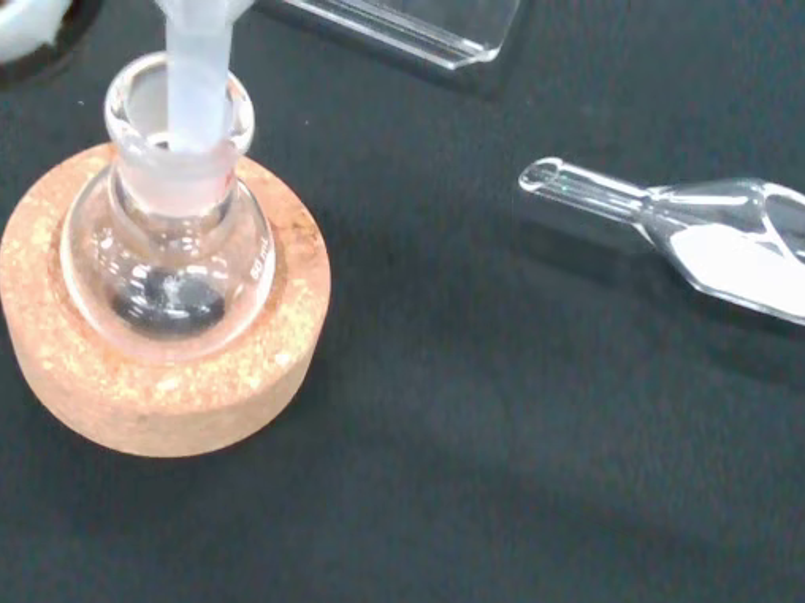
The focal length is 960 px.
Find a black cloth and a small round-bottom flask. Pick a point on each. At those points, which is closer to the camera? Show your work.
Black cloth: at (528, 529), depth ≈ 25.2 cm
Small round-bottom flask: at (165, 252), depth ≈ 21.5 cm
Depths: 21.5 < 25.2
Answer: small round-bottom flask
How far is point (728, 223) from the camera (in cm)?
28.6
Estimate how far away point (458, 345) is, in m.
0.27
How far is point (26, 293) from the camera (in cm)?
22.3
